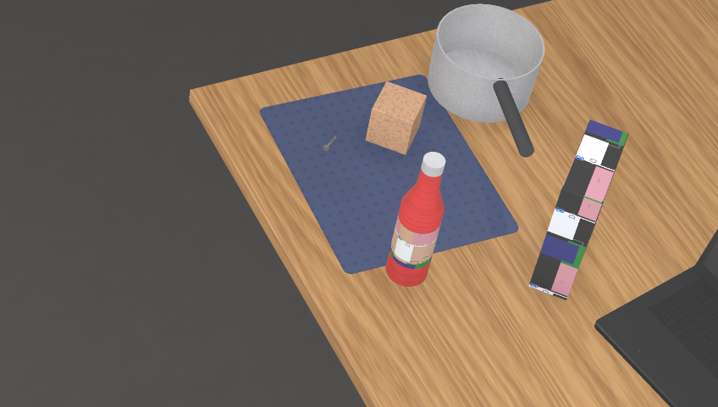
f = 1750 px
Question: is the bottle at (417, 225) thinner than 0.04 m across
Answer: no

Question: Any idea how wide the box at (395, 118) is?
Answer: about 0.08 m

